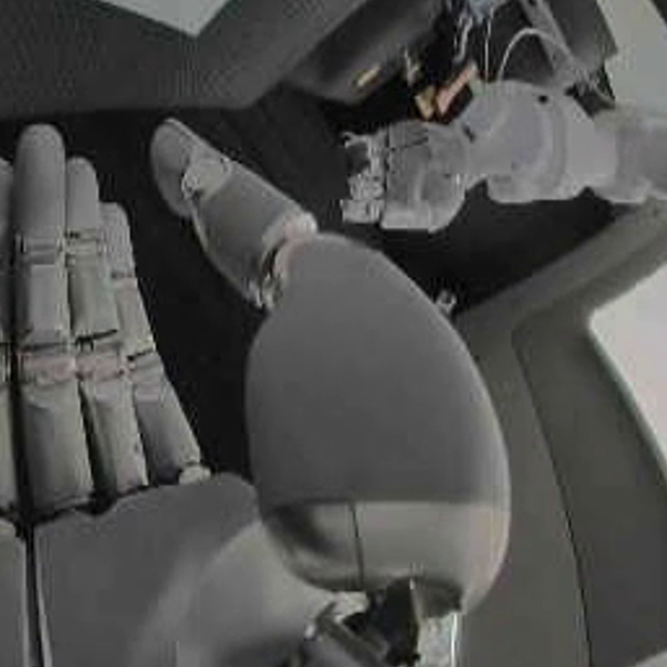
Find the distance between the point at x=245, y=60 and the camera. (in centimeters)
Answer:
51.8 centimeters.
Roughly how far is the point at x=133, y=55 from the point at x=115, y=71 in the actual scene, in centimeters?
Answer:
2.6 centimeters.
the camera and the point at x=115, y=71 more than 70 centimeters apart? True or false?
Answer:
False.
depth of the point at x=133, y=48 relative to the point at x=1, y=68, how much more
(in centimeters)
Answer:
12.2 centimeters.
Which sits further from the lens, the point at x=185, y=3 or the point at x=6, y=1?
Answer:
The point at x=185, y=3.
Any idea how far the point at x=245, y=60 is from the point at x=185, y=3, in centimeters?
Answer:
27.0 centimeters.
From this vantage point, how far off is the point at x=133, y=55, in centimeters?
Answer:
28.6 centimeters.
